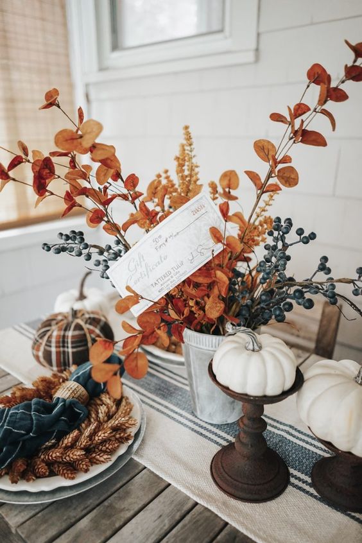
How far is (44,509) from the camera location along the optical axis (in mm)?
591

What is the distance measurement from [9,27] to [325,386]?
75.7 inches

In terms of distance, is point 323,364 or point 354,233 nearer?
point 323,364

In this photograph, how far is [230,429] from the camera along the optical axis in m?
0.77

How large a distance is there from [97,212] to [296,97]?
101 cm

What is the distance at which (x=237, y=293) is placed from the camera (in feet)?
2.19

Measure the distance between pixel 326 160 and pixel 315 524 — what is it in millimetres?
1060

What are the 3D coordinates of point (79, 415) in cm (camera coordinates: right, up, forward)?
(-18, -25, 70)

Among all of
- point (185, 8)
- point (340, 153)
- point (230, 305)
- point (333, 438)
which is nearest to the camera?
point (333, 438)

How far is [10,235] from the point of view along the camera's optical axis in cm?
185

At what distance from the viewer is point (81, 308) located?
1.13 metres

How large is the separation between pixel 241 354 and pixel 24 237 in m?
1.57

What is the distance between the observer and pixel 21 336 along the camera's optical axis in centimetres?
114

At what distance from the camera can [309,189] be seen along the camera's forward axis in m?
1.37

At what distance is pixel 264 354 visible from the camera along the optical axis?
1.91ft

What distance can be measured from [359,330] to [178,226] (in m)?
0.99

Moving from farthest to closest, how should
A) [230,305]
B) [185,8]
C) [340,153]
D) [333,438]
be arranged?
[185,8] > [340,153] > [230,305] > [333,438]

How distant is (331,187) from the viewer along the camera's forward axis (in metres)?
1.31

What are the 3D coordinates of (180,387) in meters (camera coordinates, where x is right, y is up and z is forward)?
(0.00, -0.26, 0.90)

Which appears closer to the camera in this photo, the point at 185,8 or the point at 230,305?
the point at 230,305

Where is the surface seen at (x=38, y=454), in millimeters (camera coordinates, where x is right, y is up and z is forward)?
(-228, -294, 645)

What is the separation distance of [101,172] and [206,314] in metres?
0.26
